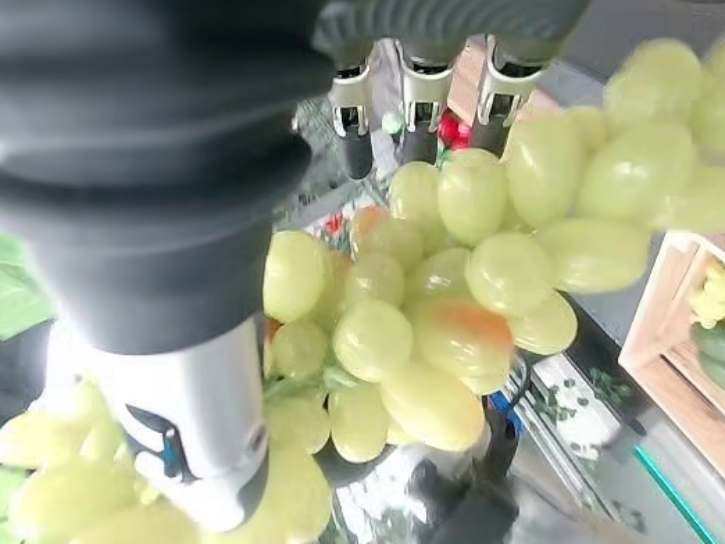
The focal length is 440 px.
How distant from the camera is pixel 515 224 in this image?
120mm

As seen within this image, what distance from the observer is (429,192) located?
129 mm

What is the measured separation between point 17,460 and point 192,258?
0.307 ft

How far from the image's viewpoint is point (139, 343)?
0.059 meters

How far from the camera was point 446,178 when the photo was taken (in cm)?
12.0

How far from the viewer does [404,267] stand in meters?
0.123

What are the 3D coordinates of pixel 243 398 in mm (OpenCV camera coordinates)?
(-19, 21, 71)

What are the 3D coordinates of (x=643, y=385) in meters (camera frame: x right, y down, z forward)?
(0.461, 0.186, 0.722)

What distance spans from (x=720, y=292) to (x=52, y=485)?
2.040ft

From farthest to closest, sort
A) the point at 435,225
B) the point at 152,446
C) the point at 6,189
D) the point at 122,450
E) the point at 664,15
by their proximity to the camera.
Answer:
the point at 664,15 > the point at 435,225 > the point at 122,450 > the point at 152,446 > the point at 6,189

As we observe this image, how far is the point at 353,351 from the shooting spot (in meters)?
0.109

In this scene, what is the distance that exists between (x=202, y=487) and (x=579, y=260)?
9.8 centimetres

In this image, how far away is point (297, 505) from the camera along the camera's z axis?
0.343 feet

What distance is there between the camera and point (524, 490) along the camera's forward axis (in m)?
0.244

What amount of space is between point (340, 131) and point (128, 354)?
0.435 feet

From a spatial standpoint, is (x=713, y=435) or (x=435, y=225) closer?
(x=435, y=225)

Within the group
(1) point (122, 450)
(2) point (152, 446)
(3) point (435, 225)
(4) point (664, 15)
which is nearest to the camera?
(2) point (152, 446)

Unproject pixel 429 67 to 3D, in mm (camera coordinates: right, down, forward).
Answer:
(20, -62, 134)

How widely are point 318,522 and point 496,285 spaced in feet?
0.241

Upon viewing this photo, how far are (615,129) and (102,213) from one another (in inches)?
4.74

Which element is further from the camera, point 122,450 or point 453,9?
point 122,450

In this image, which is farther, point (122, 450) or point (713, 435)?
point (713, 435)

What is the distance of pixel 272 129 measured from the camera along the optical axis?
5.7 cm
